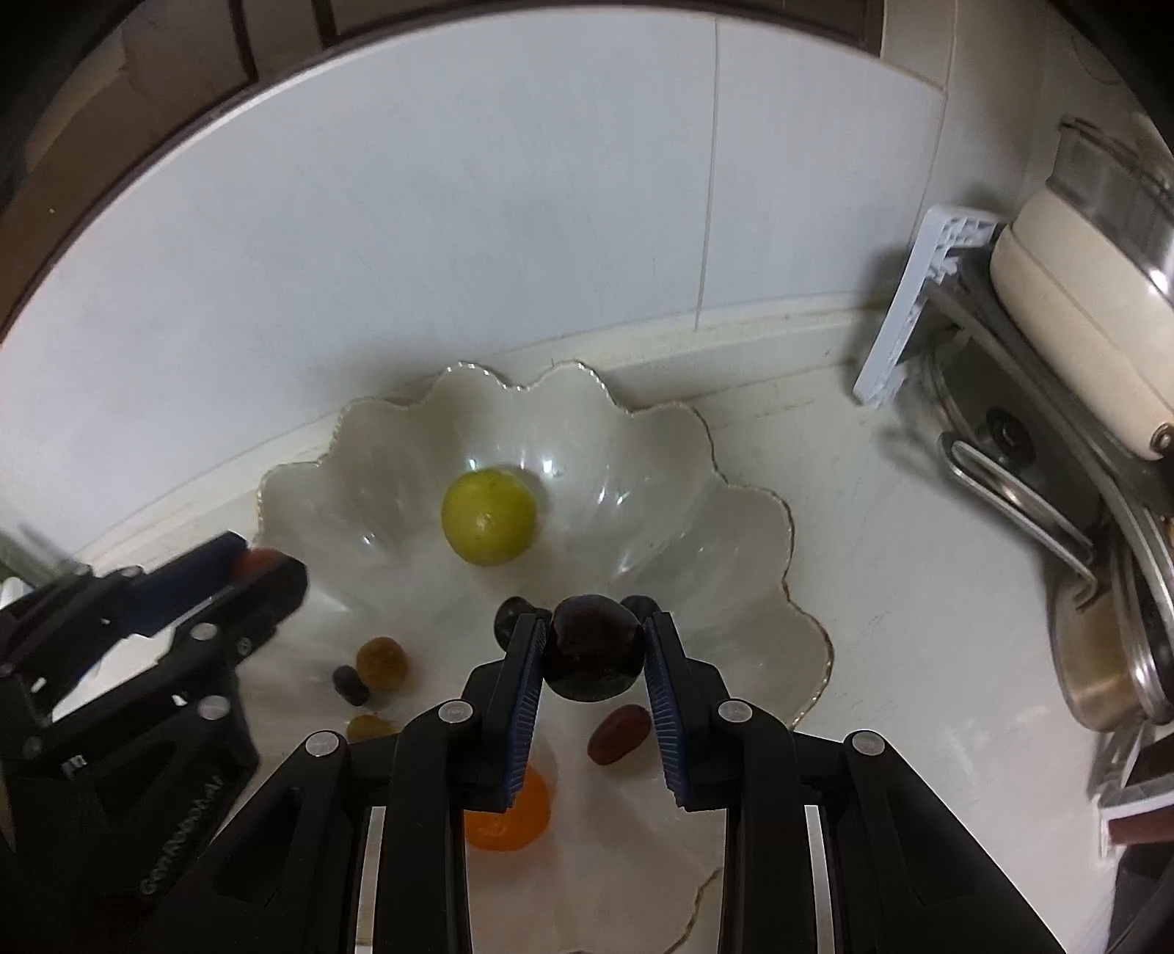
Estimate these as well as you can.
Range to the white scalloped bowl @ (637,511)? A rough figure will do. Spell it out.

Two hundred twenty-four millimetres.

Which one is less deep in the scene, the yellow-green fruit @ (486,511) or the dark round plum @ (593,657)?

The dark round plum.

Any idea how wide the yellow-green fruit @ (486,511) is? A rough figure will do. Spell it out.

Forty-seven millimetres.

